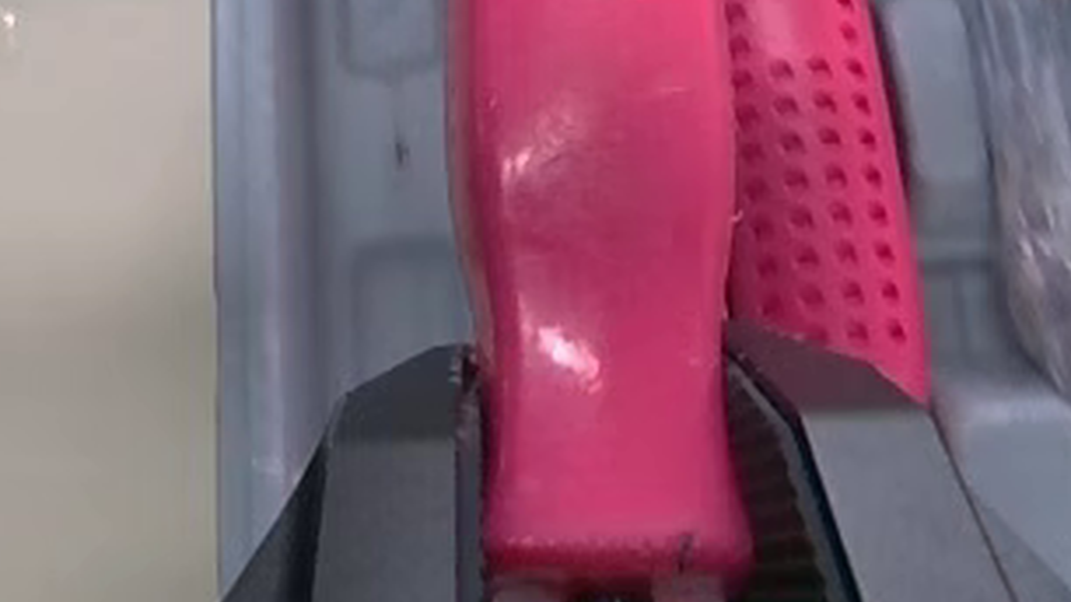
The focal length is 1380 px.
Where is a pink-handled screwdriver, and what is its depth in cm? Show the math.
Position in the image: (589, 218)
Edges: (482, 338), (719, 321)
Span in pixels = √((719 - 482)² + (338 - 321)²) = 238 px
True span ≈ 1.6 cm
Distance = focal length · true span / span in pixels = 1380 · 1.6 / 238 = 9.3 cm
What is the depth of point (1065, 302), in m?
0.162
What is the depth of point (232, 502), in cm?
15.9
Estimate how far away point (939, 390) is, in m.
0.161
